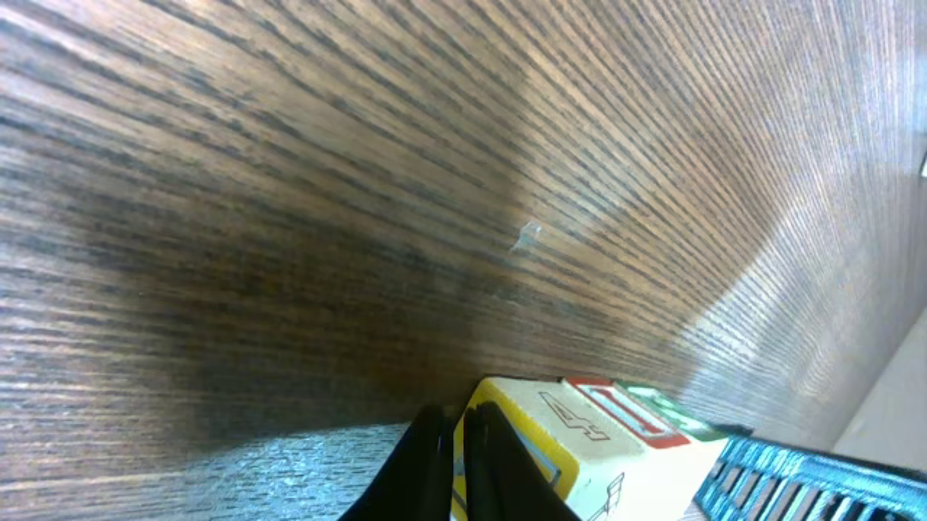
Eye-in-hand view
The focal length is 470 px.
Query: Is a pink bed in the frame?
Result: no
Query: Is the yellow end cube @ (543, 433) leftward or rightward of the gripper?
Result: right
